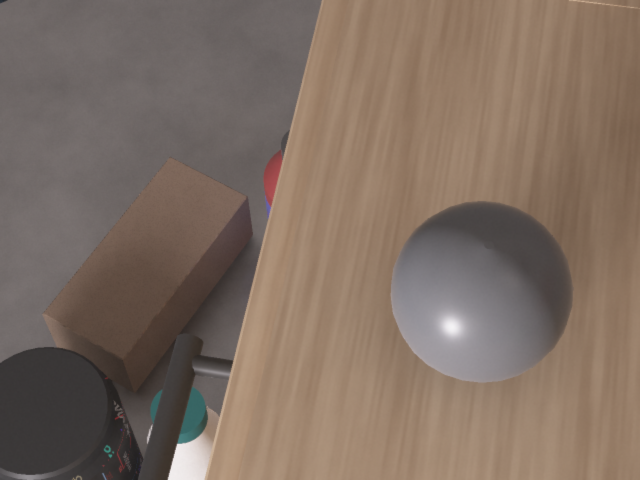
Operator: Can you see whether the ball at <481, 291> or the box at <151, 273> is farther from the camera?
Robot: box
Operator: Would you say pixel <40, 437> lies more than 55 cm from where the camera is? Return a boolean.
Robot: True
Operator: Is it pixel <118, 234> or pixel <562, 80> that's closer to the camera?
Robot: pixel <562, 80>
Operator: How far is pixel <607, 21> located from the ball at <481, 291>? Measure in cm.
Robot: 16.9
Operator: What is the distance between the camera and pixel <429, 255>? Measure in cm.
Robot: 38.5
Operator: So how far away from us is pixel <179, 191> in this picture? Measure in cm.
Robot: 87.4
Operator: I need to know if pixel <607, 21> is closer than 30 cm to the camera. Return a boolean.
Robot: False
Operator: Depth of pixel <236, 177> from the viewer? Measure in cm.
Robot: 94.0
